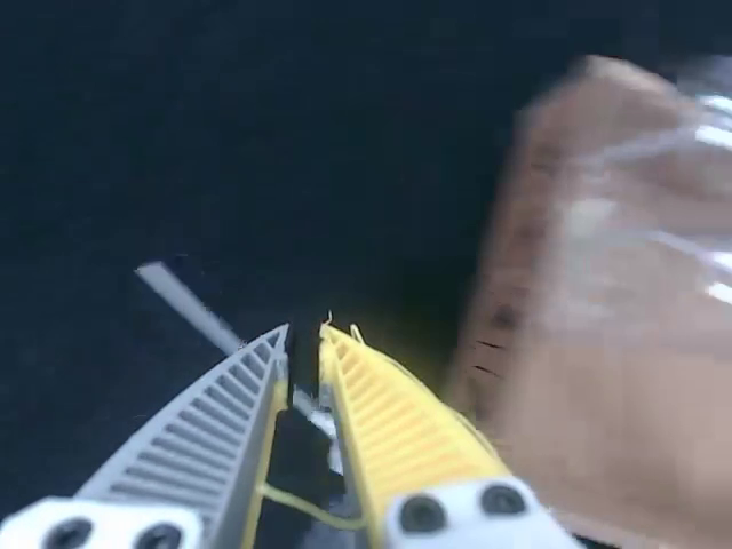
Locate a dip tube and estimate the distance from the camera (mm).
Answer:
(184,302), 201 mm

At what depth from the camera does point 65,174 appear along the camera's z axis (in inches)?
7.71

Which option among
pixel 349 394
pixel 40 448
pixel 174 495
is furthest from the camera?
pixel 40 448

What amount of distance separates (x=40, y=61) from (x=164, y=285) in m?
0.10

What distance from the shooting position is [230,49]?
0.21 m

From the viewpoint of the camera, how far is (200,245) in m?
0.20

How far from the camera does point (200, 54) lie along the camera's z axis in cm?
20.8

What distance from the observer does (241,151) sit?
208 millimetres

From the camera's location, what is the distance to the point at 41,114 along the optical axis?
0.20 metres

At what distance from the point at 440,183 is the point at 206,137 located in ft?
0.32

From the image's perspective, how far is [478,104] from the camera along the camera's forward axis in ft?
0.75

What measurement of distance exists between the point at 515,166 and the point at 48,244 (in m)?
0.19

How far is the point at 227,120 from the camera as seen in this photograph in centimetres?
20.8

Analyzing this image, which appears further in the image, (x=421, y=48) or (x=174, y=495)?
(x=421, y=48)

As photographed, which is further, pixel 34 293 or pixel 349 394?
pixel 34 293

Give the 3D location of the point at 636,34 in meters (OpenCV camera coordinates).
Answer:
(0.133, -0.109, 0.244)

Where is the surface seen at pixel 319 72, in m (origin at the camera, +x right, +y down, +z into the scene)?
(-0.014, -0.081, 0.216)

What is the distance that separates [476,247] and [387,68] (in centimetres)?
8.5
